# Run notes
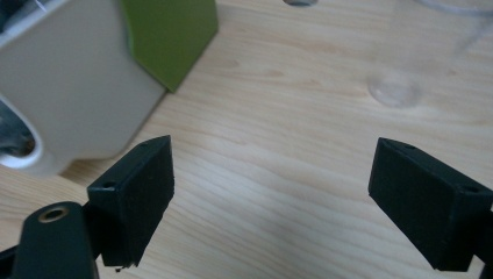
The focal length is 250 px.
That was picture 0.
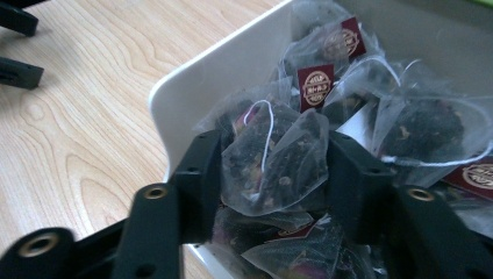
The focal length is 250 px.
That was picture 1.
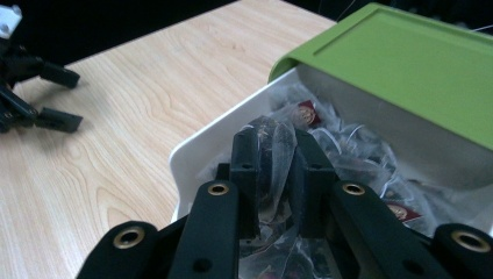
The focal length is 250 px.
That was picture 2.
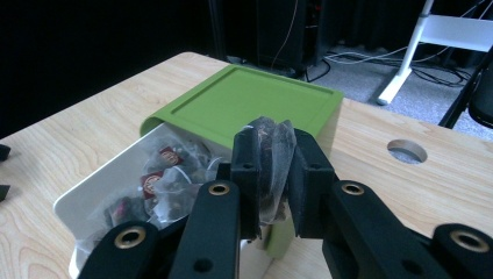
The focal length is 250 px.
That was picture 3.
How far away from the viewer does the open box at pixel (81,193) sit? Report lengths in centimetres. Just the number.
19.5
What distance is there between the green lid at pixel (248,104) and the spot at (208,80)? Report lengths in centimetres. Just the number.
6.2
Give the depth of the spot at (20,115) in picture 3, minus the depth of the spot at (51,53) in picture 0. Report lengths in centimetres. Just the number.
69.2
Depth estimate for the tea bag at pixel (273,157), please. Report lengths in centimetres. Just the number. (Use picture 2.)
9.6
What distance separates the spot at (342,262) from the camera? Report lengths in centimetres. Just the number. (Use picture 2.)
6.8
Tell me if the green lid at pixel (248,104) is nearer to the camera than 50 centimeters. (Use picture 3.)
yes
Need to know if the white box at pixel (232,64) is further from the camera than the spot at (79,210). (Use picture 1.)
no
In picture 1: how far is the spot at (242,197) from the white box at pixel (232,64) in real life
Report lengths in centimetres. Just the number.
5.6
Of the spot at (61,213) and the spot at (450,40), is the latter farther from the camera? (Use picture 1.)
no
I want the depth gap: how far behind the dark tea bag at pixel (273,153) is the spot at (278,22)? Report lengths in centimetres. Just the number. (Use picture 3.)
137.1
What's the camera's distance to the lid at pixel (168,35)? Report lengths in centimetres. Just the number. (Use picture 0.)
21.6
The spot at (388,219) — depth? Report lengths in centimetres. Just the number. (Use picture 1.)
6.6
